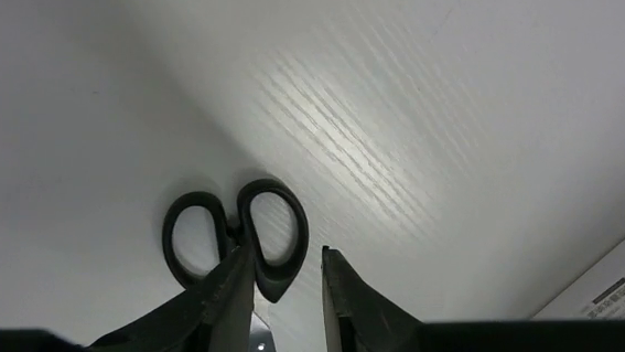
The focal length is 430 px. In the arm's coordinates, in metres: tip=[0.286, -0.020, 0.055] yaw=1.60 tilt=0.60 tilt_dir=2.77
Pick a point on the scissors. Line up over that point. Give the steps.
Scissors: pixel (273, 278)
Going straight down, the gripper lands at: (261, 208)
Gap right in the image: about 0.004 m
Gap up in the image: about -0.034 m
Image right, in the arm's axes = (cos(yaw), sin(yaw)) = (cos(1.60), sin(1.60)) = (-0.029, 1.000)
Image up, in the arm's axes = (-sin(yaw), cos(yaw)) = (-1.000, -0.029)
Move = gap right * image right + gap up * image up = 0.004 * (-0.029, 1.000) + (-0.034) * (-1.000, -0.029) = (0.034, 0.005) m
Goal = tip + move = (0.286, -0.020) + (0.034, 0.005) = (0.320, -0.015) m
Length of the move = sqrt(0.034^2 + 0.005^2) = 0.034 m
Already lined up (within 0.02 m)? 0.034 >= 0.02, so no
